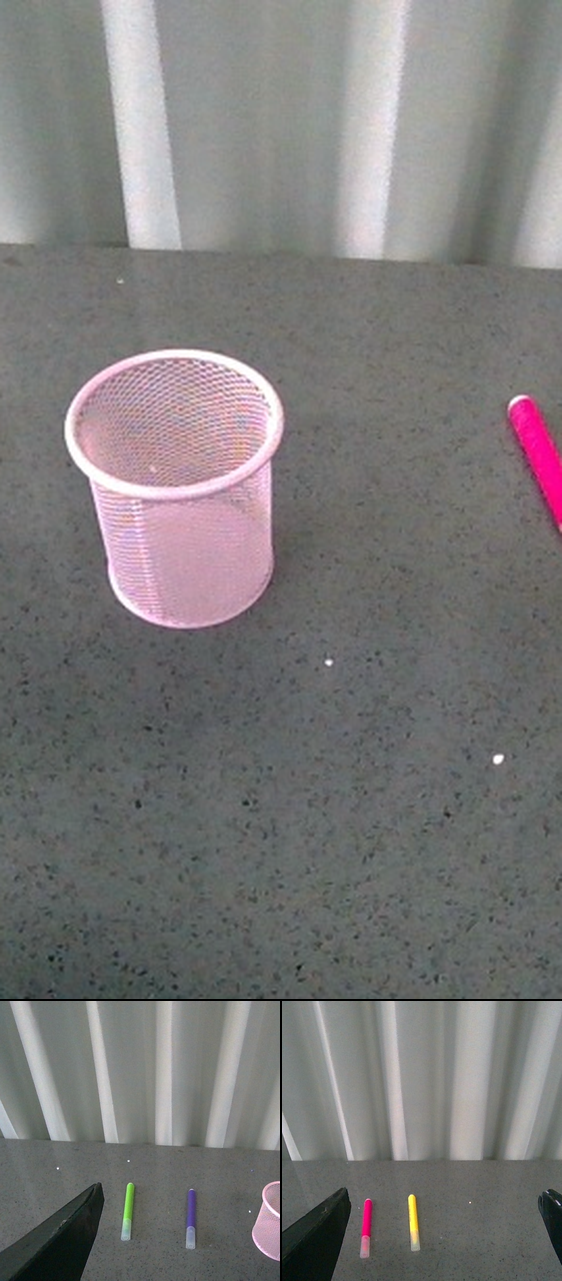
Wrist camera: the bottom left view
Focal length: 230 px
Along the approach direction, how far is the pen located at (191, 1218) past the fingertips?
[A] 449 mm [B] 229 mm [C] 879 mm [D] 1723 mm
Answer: [B] 229 mm
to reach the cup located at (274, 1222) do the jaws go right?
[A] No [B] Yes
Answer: [B] Yes
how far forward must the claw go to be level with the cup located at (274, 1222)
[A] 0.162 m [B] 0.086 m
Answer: [A] 0.162 m
